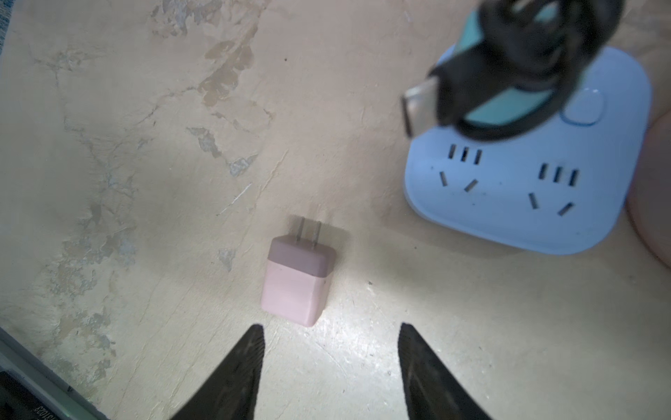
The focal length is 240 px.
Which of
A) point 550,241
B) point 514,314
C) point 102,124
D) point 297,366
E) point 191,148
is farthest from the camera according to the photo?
point 102,124

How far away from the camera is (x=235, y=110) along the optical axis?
195 mm

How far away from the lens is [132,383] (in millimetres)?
211

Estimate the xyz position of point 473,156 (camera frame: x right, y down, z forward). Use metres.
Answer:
(0.073, -0.024, 0.122)

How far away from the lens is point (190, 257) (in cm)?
20.1

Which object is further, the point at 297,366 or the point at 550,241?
the point at 297,366

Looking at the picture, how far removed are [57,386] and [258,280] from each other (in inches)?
10.07

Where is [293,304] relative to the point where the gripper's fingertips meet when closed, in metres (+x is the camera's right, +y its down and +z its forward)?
(-0.023, 0.007, 0.054)

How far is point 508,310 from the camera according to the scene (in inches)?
5.60

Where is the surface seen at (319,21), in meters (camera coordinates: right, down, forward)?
(-0.009, -0.132, 0.179)

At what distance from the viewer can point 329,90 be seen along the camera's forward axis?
6.90 inches

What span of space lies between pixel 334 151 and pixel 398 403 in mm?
166

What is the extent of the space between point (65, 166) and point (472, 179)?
37.0 centimetres

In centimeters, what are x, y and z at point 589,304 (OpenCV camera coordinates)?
(14.6, 5.1, 13.3)

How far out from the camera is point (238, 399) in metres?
0.071

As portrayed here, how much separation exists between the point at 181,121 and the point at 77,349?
0.232 m

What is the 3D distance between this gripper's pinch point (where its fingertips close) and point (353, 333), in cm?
7.9

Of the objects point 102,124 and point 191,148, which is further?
point 102,124

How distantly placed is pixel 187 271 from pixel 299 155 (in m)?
0.134

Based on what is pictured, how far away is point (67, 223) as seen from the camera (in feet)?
0.787

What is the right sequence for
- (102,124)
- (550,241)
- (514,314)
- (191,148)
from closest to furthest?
(550,241), (514,314), (191,148), (102,124)

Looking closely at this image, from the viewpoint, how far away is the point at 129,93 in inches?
8.87

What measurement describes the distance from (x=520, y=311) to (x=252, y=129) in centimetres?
21.8

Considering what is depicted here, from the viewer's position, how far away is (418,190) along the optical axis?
0.129m

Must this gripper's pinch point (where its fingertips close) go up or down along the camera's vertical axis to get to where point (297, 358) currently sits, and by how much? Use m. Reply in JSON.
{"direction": "down", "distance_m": 0.054}

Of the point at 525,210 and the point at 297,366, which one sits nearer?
the point at 525,210

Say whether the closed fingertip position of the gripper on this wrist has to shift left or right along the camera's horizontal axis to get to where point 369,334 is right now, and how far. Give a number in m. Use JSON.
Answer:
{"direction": "right", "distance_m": 0.027}
